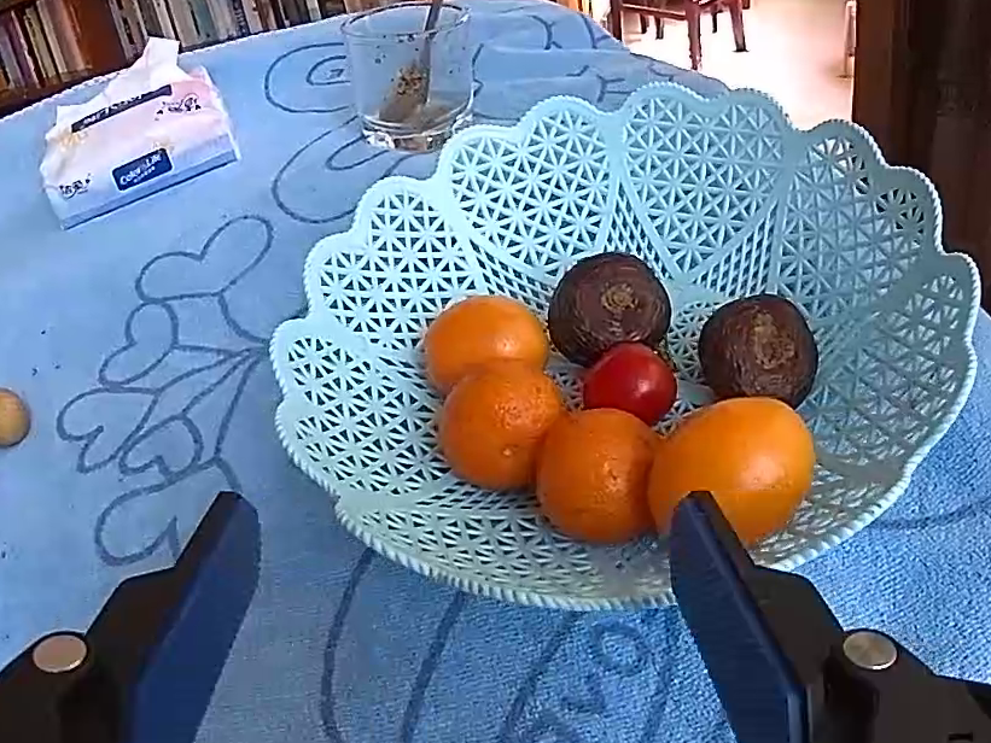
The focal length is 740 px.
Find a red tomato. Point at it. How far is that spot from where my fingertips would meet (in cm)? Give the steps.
Where the fingertips would meet: pixel (462, 520), depth ~ 12.9 cm
Red tomato: pixel (630, 378), depth ~ 21.5 cm
Ahead = object depth - fingertip depth = 21.5 - 12.9 = 8.6 cm
Right of the fingertips ~ 5.0 cm
Down from the fingertips ~ -1.8 cm
Total distance = sqrt(ahead**2 + right**2 + down**2) = sqrt(8.6**2 + 5.0**2 + (-1.8)**2) = 10.1 cm
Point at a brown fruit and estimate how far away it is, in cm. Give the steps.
Pixel: (610, 302)
Opposite edges: (547, 322), (664, 289)
Span in the image = sqrt((664 - 547)**2 + (322 - 289)**2) = 122 px
Physical span ~ 4.1 cm
Depth = focal length * physical span / span in the image = 740 * 4.1 / 122 = 24.9 cm
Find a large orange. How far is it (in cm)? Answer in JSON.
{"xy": [744, 449], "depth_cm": 16.3}
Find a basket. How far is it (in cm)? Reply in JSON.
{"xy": [738, 203], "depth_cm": 26.8}
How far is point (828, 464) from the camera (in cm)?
18.5
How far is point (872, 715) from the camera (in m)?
0.062
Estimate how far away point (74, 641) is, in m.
0.073
